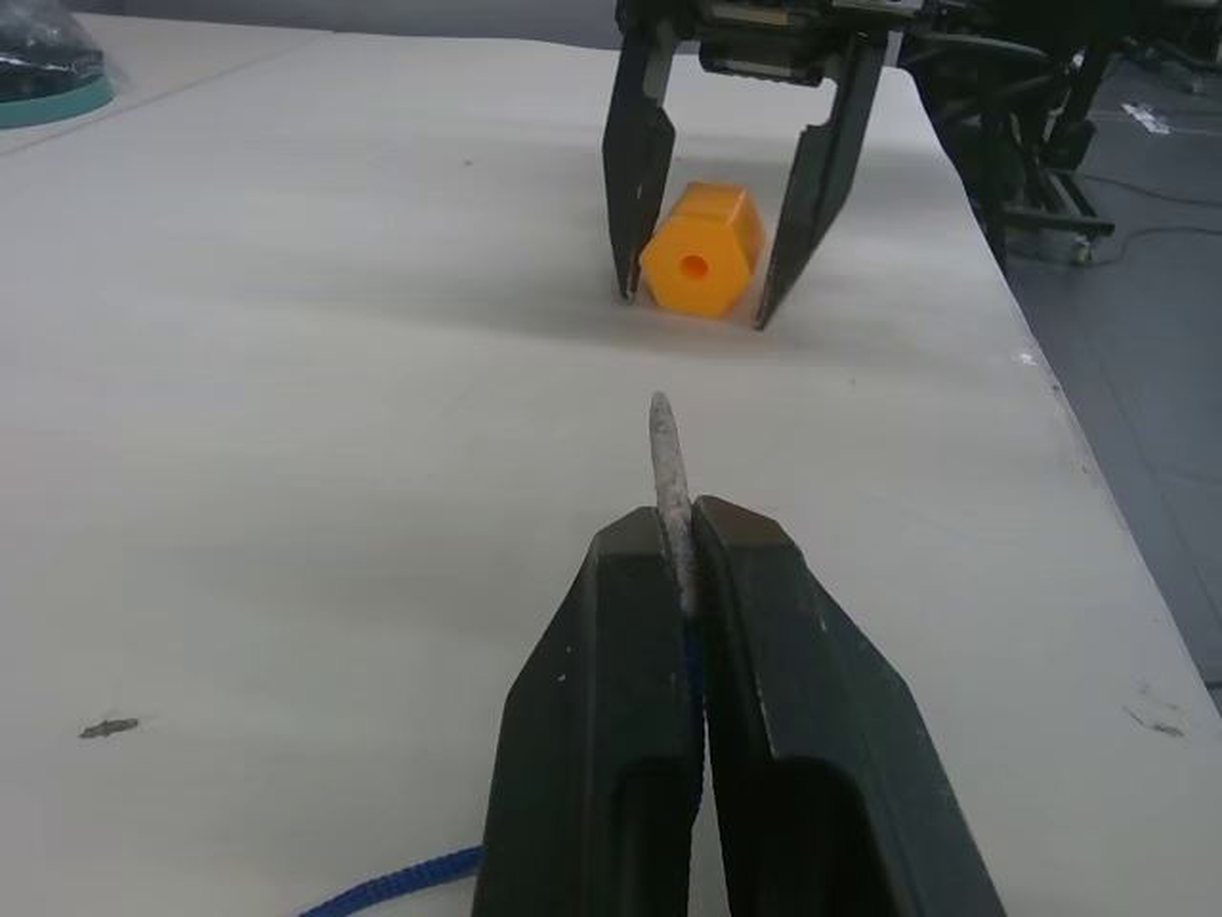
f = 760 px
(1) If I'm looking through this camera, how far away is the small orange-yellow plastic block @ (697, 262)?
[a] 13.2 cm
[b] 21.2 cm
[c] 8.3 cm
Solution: [b]
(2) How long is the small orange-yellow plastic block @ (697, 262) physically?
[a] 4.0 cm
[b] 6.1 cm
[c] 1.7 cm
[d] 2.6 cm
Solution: [a]
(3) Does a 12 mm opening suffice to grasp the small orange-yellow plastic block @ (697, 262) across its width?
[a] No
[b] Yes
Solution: [a]
